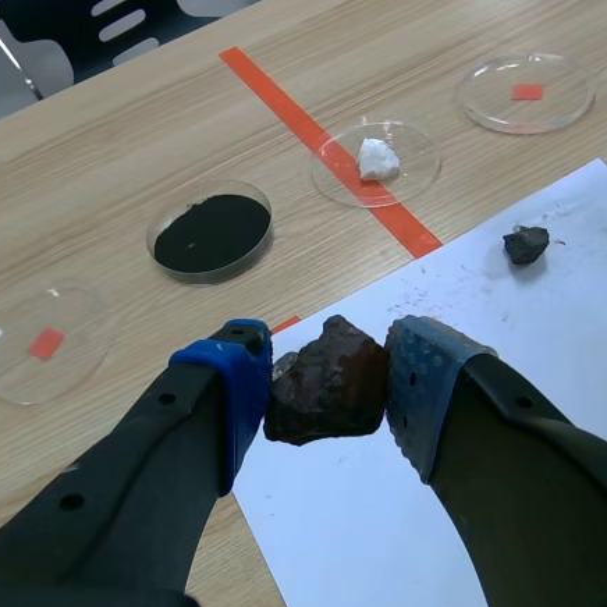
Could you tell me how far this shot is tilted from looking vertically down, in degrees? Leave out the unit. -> 38
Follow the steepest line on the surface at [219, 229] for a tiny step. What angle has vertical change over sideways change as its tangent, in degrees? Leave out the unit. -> 3
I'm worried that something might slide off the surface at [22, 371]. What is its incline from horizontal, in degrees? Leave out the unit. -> 0
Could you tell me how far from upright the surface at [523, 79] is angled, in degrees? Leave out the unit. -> 90
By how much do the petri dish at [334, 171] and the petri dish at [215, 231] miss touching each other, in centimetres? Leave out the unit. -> 4
